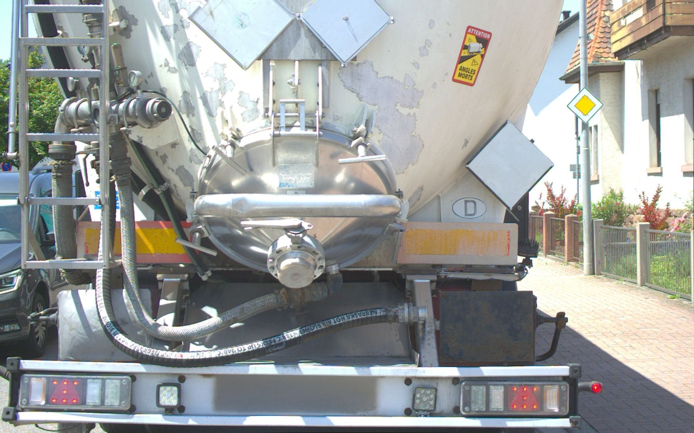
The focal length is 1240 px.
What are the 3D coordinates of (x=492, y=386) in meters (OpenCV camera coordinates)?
(0.60, 0.71, 5.04)

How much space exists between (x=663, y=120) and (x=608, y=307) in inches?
546

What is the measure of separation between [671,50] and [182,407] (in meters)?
22.4

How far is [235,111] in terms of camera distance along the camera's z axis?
5.10m

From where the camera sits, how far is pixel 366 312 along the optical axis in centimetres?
576

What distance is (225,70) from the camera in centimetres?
509

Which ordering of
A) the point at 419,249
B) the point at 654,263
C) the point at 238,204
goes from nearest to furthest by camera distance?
1. the point at 238,204
2. the point at 419,249
3. the point at 654,263

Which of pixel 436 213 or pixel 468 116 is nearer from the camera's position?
pixel 468 116

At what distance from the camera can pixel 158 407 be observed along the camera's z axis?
198 inches

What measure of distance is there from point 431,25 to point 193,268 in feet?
5.10

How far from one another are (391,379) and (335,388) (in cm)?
23

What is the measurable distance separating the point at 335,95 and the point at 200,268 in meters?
1.07

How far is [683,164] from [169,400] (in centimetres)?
2212

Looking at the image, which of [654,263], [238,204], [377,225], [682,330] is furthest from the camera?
[654,263]

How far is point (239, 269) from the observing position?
5.65 meters

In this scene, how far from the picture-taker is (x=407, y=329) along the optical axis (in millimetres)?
5242

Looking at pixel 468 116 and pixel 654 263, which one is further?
pixel 654 263

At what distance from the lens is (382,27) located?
196 inches

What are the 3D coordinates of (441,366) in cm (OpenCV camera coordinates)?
(43, 68, 548)

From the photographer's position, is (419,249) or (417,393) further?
(419,249)

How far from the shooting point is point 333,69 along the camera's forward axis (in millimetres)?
5003

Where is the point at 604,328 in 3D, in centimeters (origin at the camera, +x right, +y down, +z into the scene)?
(265, 118, 1264)

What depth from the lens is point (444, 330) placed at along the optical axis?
5559 millimetres
